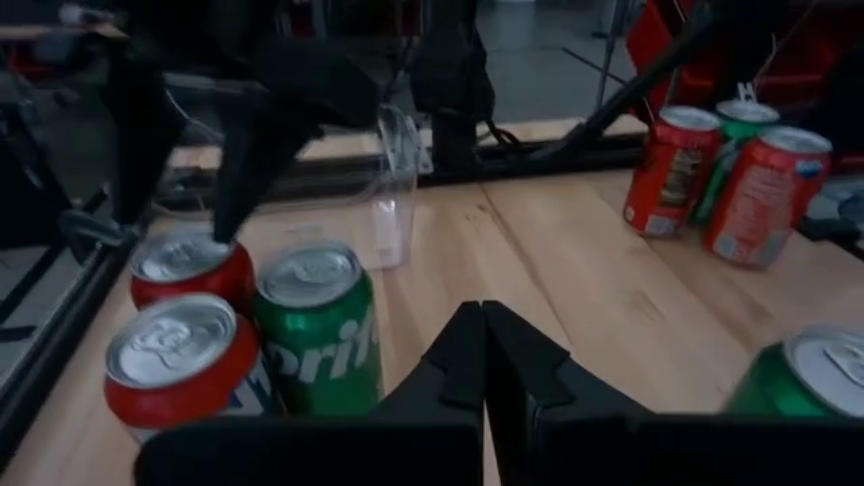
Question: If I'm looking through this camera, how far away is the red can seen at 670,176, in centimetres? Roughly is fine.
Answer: 42 cm

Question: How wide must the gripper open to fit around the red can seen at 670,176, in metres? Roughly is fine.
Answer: 0.06 m

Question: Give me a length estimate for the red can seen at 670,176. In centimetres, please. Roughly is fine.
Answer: 13 cm

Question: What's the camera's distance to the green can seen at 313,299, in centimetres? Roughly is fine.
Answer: 22 cm

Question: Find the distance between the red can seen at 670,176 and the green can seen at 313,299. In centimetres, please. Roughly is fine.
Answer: 37 cm

